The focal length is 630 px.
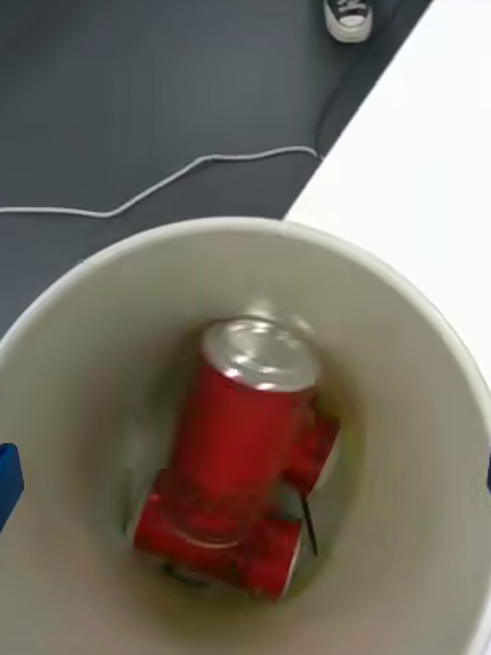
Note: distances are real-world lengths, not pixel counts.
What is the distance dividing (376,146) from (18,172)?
962 millimetres

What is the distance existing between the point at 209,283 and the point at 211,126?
107.4 centimetres

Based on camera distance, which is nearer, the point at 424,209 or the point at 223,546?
the point at 223,546

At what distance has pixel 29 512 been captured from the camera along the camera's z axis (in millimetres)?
274

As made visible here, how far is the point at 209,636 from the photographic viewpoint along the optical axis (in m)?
0.317

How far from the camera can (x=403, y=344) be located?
285mm

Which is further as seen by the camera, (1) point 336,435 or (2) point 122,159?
(2) point 122,159

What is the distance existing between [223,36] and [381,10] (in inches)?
14.37

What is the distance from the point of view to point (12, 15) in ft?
4.496

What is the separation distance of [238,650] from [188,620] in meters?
0.033

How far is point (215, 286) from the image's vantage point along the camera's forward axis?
30.9 cm

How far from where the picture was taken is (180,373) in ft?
1.227

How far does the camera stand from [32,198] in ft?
4.164

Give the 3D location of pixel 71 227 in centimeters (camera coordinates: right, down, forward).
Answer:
(-34.8, -20.2, 125.4)

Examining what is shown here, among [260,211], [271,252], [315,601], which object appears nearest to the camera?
[271,252]

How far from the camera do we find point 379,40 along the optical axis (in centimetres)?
134.4

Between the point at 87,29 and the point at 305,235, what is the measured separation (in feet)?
4.322

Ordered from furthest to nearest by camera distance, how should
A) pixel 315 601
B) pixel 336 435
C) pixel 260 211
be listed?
pixel 260 211 > pixel 336 435 > pixel 315 601

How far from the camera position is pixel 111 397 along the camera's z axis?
33.7 centimetres

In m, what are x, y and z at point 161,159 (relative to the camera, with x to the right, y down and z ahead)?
(-0.174, -0.348, 1.282)

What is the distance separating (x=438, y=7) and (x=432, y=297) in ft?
0.942

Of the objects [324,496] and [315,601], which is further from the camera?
[324,496]

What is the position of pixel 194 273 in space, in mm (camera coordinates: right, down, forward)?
(-23, -26, 294)
